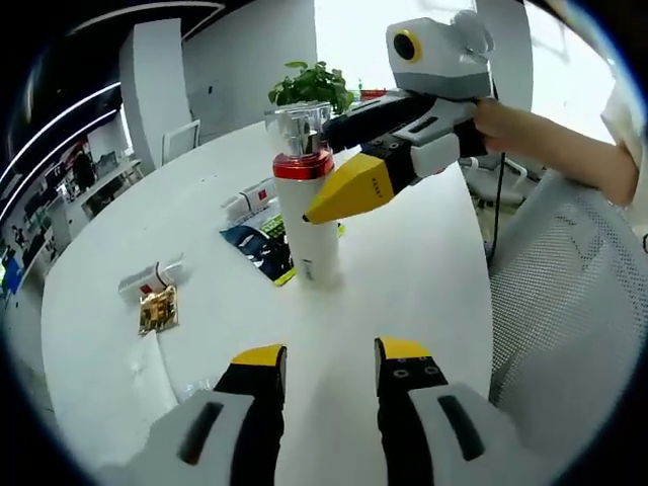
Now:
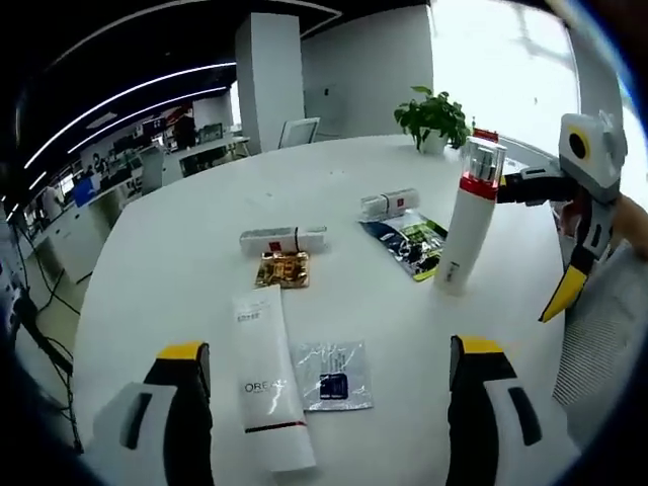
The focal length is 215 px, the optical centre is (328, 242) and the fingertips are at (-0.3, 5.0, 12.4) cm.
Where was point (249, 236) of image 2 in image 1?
[124, 286]
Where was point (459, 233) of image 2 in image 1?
[293, 228]
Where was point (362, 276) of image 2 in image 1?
[223, 296]
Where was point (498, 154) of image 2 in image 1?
[317, 114]
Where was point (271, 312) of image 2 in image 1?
[153, 363]
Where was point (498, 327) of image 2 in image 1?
[390, 315]
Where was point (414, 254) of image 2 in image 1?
[276, 253]
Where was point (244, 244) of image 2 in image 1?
[123, 295]
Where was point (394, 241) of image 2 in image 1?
[254, 244]
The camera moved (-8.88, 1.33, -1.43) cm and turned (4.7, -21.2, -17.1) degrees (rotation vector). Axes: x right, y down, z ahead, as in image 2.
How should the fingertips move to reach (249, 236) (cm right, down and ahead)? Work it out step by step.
In image 1: (124, 286)
Lens distortion: too large to triangulate
Depth: about 28.1 cm
Right of the camera: about -10.9 cm
Down from the camera: about -0.8 cm
Offset = (right, down, depth) - fingertips = (-10.9, -0.8, 28.1) - (-0.3, 5.0, 12.4) = (-10.6, -5.8, 15.7) cm
Between the fingers? no
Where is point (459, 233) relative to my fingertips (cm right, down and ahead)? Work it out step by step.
In image 1: (293, 228)
Lens distortion: too large to triangulate
Depth: about 18.0 cm
Right of the camera: about 12.6 cm
Down from the camera: about -0.9 cm
Offset = (right, down, depth) - fingertips = (12.6, -0.9, 18.0) - (-0.3, 5.0, 12.4) = (12.9, -5.9, 5.6) cm
Between the fingers? no
